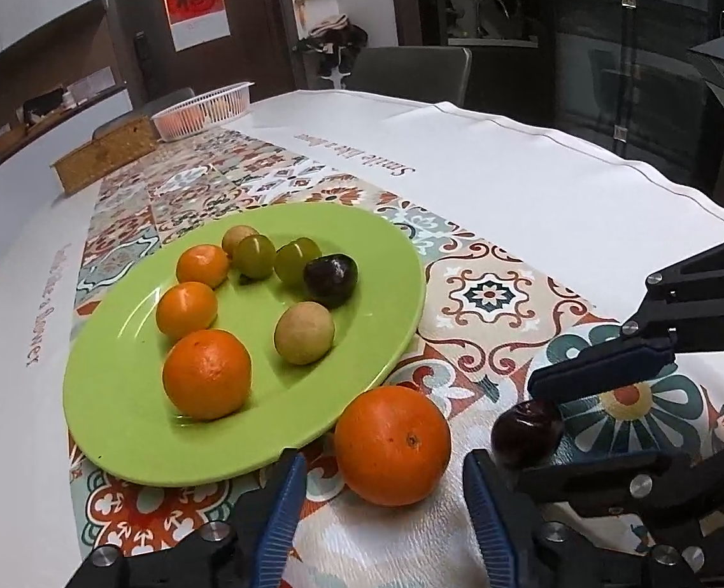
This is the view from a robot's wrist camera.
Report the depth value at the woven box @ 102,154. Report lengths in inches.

Approximately 28.3 in

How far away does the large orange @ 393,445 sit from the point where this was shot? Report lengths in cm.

Approximately 11.0 cm

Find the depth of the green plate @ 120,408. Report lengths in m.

Approximately 0.164 m

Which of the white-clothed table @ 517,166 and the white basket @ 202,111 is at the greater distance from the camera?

The white basket

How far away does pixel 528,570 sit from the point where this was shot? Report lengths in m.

Approximately 0.056 m

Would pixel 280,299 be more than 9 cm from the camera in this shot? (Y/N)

Y

